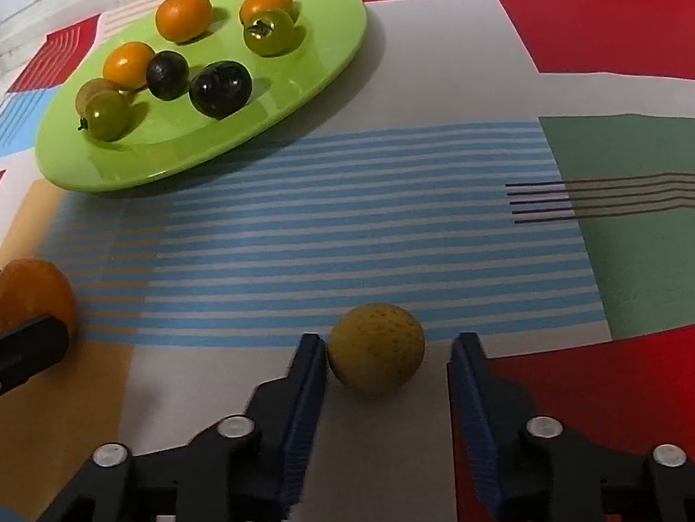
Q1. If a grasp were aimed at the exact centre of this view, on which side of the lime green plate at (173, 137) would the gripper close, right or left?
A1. right

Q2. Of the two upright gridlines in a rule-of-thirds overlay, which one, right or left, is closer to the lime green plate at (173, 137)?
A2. left

